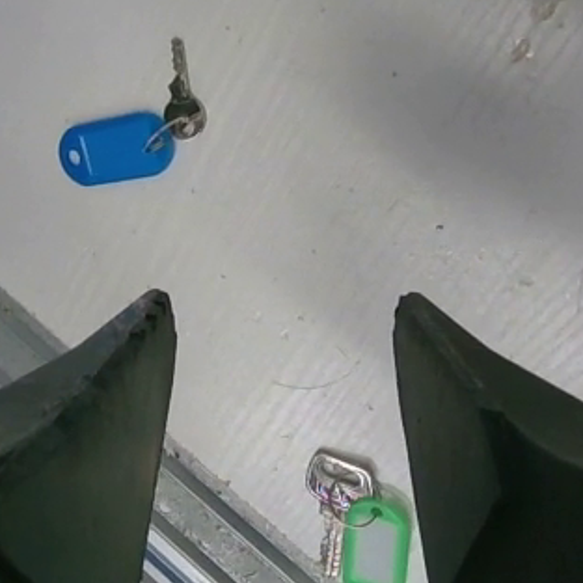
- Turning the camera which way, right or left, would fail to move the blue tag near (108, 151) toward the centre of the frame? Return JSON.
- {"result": "right"}
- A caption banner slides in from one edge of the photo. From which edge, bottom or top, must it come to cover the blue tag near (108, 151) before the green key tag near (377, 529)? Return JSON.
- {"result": "top"}
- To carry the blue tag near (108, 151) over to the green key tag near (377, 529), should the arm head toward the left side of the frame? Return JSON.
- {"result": "no"}
